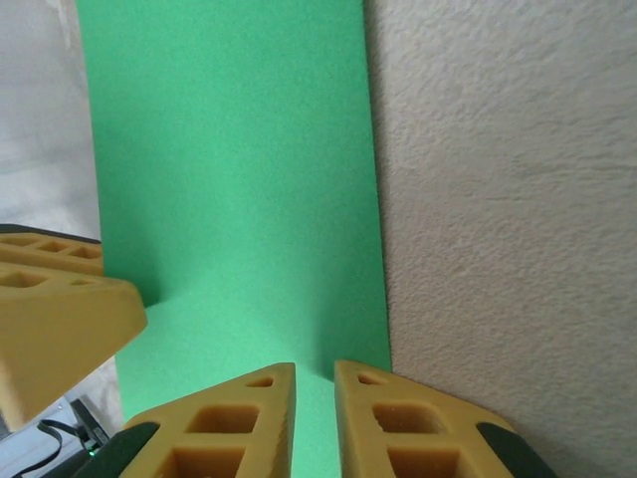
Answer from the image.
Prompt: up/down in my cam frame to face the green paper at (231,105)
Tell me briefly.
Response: Should be up.

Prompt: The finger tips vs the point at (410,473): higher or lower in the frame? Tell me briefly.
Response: In the frame, the finger tips appear higher than the point at (410,473).

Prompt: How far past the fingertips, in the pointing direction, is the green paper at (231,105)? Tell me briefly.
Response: Roughly 0.017 m.

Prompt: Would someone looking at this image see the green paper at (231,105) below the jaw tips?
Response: No.

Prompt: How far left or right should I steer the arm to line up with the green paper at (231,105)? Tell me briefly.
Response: Around 0.019 m to the left.

